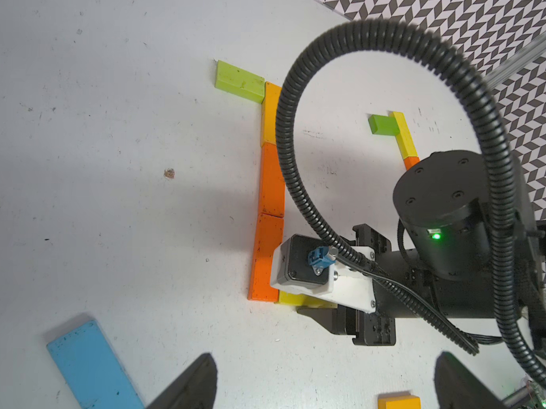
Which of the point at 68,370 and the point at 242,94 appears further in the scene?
the point at 242,94

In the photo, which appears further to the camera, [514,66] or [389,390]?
[514,66]

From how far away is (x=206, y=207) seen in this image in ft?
0.981

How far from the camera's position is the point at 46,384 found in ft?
0.710

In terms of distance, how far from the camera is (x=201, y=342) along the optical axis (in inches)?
10.17

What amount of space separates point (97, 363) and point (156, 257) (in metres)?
0.085

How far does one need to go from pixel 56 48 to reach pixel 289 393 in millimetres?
395

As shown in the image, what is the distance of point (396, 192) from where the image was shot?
0.166 m

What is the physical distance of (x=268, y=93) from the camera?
365 mm

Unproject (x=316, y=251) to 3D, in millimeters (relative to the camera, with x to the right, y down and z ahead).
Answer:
(31, 31, 181)

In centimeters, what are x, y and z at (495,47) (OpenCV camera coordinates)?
(57.5, -38.2, 61.1)

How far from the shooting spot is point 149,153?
0.963 feet

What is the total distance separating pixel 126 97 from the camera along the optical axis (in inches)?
11.94

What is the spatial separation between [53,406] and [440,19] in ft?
2.663

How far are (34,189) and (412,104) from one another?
0.623m

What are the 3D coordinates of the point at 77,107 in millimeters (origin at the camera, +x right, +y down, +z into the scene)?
(-181, -85, 282)

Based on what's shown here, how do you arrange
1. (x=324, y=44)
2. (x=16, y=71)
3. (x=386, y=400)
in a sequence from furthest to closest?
(x=386, y=400) > (x=16, y=71) > (x=324, y=44)

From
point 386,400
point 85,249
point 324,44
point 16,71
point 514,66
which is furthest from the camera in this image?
point 514,66

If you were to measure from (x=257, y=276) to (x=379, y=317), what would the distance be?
0.127 m

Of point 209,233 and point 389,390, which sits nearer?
point 209,233

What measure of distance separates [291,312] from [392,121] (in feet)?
1.218

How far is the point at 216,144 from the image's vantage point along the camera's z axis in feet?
1.074

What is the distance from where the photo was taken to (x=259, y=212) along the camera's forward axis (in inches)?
12.21
